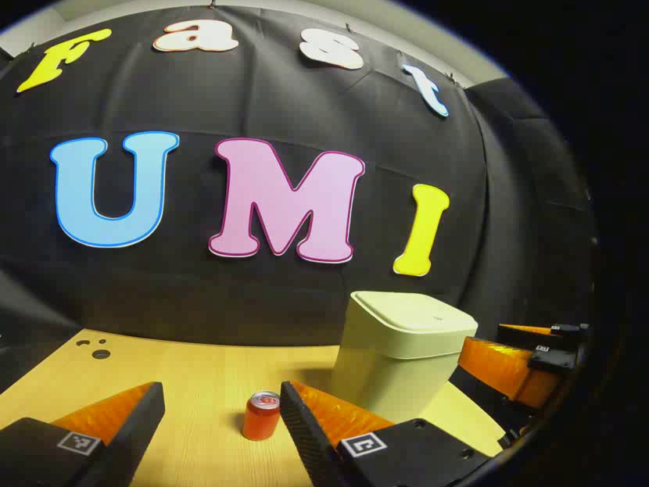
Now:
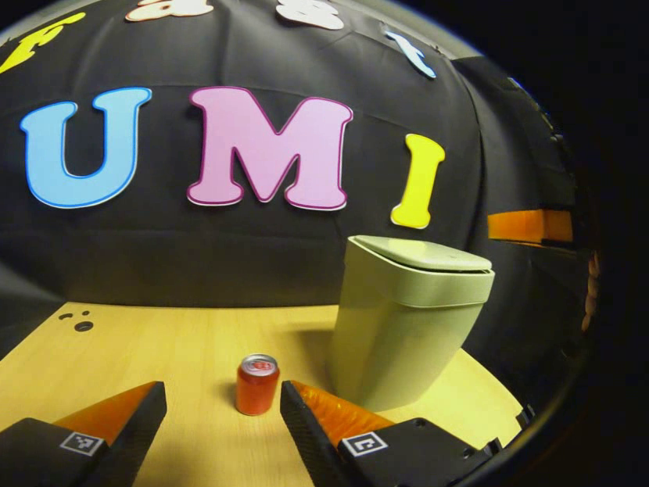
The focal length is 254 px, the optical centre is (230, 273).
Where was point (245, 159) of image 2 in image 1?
[263, 214]
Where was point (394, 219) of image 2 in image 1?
[396, 268]
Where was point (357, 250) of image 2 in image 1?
[356, 306]
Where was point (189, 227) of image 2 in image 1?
[207, 273]
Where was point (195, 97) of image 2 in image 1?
[220, 148]
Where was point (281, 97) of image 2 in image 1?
[300, 150]
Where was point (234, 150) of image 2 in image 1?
[254, 205]
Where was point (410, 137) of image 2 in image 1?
[417, 188]
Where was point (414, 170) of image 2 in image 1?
[418, 220]
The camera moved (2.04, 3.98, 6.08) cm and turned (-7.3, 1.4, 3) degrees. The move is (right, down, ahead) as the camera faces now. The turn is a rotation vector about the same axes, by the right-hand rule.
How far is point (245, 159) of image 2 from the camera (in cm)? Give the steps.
Same point in image 1: (263, 214)
Lens distortion: too large to triangulate
Estimated depth ≈ 47.7 cm
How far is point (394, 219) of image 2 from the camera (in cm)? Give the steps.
Same point in image 1: (396, 268)
Lens distortion: too large to triangulate
Estimated depth ≈ 53.8 cm
